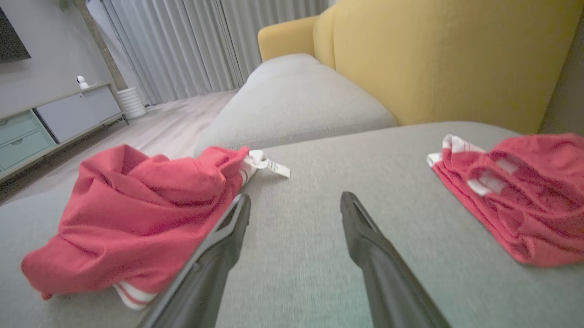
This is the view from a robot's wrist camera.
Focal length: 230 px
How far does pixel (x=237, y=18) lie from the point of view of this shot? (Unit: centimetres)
302.6 cm
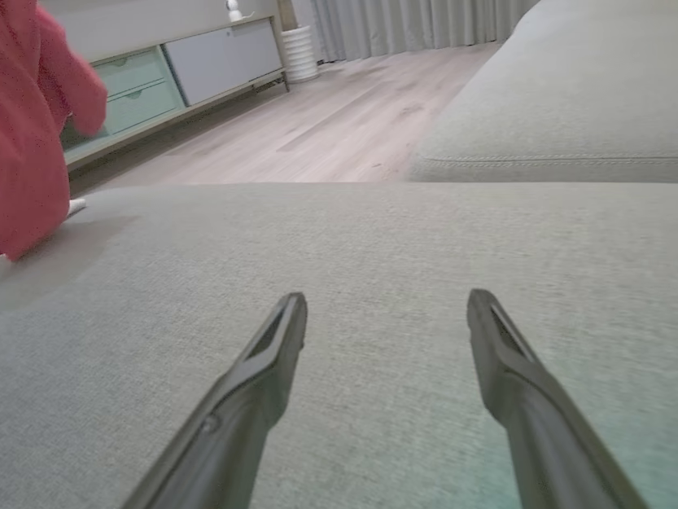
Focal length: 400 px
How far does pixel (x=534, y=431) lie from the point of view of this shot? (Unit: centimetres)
6.6 cm
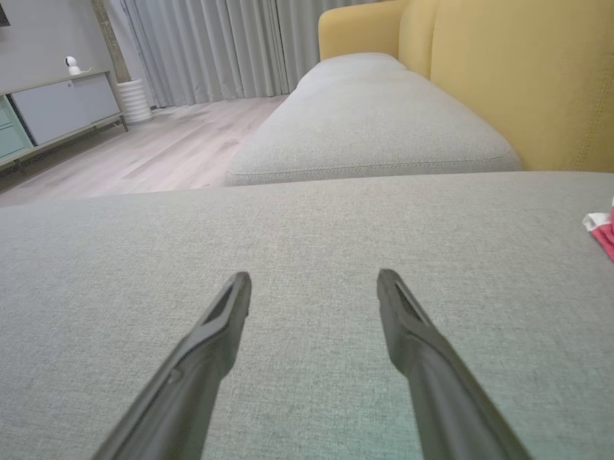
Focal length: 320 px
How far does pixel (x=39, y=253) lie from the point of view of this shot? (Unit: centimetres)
31.4 cm
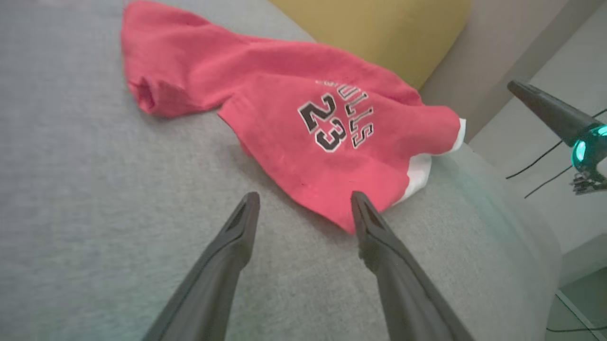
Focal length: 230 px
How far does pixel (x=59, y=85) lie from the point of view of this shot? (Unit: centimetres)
12.2 cm
